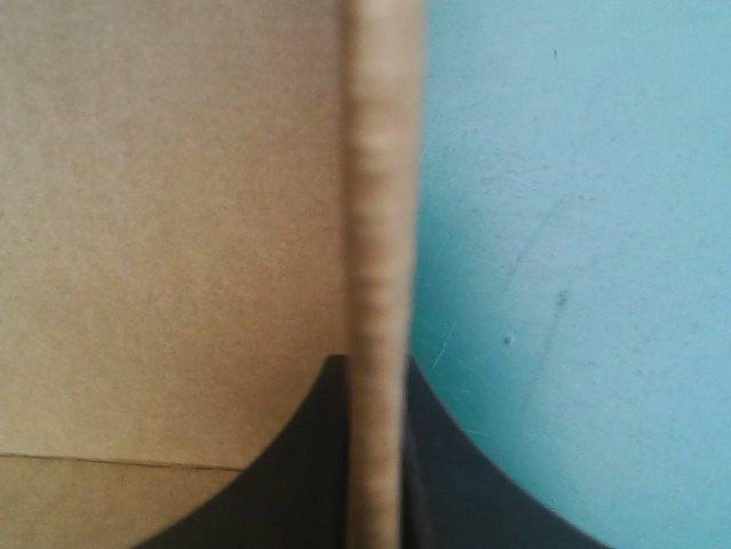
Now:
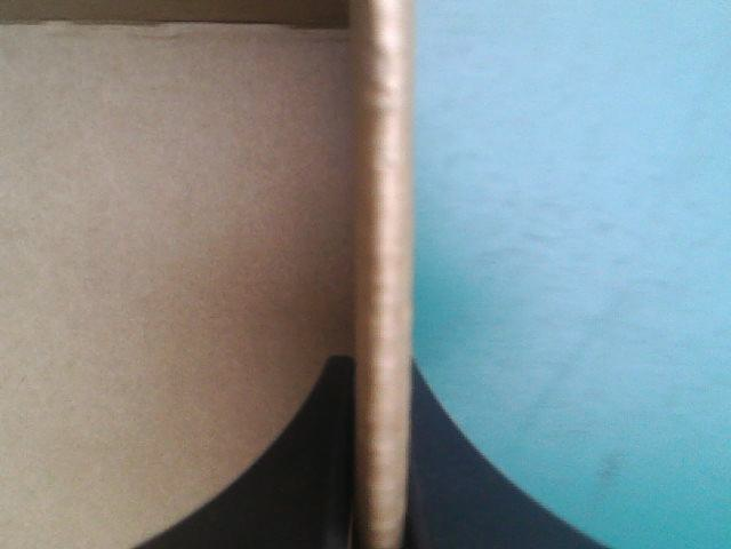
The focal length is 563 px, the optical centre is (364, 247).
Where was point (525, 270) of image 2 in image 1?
[515, 184]
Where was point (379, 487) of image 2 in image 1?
moved
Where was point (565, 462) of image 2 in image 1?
[535, 289]
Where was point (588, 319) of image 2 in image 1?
[548, 211]
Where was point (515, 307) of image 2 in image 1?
[509, 203]
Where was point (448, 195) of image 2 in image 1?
[476, 145]
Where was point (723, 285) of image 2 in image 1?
[623, 195]
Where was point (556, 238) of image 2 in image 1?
[531, 168]
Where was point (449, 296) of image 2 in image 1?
[474, 196]
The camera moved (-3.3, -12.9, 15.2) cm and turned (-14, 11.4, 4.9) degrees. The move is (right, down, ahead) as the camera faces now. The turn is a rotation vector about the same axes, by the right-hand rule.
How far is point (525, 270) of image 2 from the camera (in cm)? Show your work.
In image 1: (515, 184)
Lens distortion: small
Corrected for the turn = (515, 184) rotated by (14, -11.4, -4.9) degrees = (393, 34)
Disparity in y = 34 - 270 = -236 px
Pixels from centre = 34 - 247 = -213 px
Depth = (focal length · move down - pixels from centre · move ahead) / disparity = (563 · (-12.9) - (-213) · 15.2) / (-236) = (-7262.7 - (-3237.6)) / (-236) = -4025.1 / (-236) = 17.1 cm
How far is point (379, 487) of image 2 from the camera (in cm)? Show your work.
In image 1: it moved, so can't triangulate
Estimated depth ≈ 7.8 cm
